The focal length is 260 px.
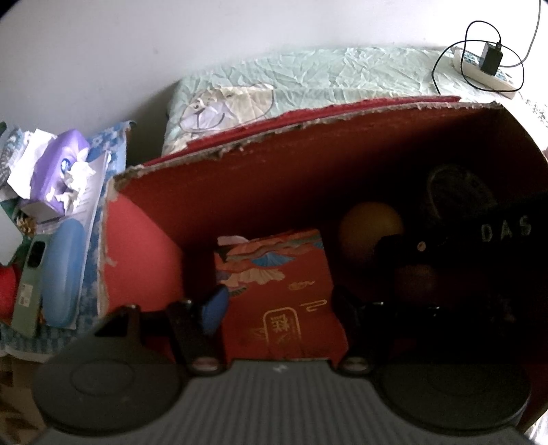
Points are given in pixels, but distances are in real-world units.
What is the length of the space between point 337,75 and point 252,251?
0.356 m

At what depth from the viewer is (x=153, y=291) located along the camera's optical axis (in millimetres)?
142

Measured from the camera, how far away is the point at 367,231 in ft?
0.596

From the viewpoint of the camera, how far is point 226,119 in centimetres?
33.3

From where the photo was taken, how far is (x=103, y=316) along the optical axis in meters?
0.083

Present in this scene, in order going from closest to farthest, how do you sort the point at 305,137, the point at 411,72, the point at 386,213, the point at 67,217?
the point at 305,137, the point at 386,213, the point at 67,217, the point at 411,72

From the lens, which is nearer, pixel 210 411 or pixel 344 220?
pixel 210 411

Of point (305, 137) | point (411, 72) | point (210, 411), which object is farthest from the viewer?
point (411, 72)

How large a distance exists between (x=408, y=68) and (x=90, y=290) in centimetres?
64.3

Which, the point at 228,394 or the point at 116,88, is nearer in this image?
the point at 228,394

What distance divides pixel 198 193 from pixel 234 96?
270 millimetres

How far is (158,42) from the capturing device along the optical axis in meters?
0.343

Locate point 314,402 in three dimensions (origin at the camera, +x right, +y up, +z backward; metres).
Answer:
(0.007, -0.037, -0.046)

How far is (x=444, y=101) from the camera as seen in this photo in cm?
13.7

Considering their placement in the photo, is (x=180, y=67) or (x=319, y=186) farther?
(x=180, y=67)

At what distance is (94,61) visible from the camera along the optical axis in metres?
0.317

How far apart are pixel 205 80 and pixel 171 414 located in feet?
1.604

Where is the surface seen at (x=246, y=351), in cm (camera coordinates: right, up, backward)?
(-2.4, -8.2, -15.5)

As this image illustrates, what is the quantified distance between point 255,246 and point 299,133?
92mm

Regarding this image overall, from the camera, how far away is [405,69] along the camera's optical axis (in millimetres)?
385

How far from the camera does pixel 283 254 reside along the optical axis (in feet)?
0.607

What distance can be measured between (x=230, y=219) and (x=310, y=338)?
0.104 m

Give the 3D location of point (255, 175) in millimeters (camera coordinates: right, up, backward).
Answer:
(-17, 33, -155)
